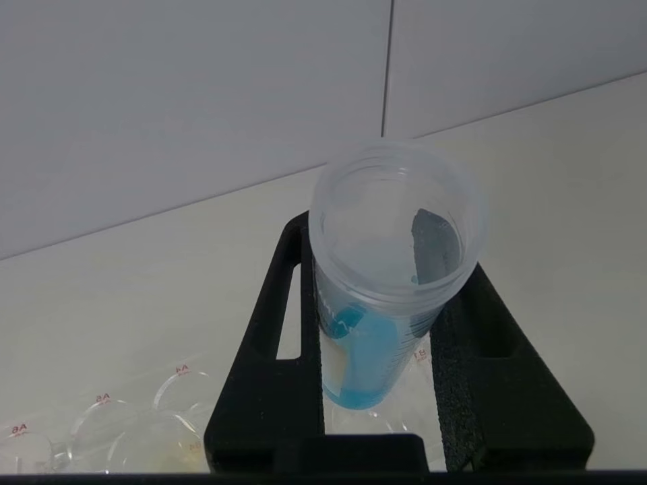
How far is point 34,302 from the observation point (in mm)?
333

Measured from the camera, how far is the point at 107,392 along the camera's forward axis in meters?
0.286

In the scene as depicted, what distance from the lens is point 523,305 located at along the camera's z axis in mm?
312

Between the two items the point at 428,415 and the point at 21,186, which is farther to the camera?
the point at 21,186

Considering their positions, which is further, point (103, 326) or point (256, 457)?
point (103, 326)

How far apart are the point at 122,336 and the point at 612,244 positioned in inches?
15.06

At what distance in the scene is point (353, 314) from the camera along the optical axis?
9.6cm

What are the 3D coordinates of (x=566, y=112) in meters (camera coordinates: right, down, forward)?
(0.258, -0.138, 0.451)

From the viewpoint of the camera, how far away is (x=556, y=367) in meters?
0.282

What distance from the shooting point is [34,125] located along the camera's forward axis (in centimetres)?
29.1

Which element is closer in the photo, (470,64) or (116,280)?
(116,280)

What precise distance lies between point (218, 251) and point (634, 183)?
37.2 centimetres

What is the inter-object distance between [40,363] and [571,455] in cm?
33.6

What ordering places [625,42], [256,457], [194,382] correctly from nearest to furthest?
[256,457]
[194,382]
[625,42]

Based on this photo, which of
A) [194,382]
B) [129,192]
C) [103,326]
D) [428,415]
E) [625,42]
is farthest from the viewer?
[625,42]

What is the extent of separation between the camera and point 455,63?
1.246 feet

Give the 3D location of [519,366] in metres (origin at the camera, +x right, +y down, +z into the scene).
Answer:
(0.034, 0.022, 0.075)

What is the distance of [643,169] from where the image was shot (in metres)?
0.395

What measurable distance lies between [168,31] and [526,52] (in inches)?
12.53

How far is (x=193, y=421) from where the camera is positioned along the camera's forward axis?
0.271 metres

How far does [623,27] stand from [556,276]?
0.953 ft

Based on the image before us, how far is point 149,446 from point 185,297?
10.5 cm

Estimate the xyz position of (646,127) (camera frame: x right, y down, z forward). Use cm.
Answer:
(33.1, -11.8, 43.2)
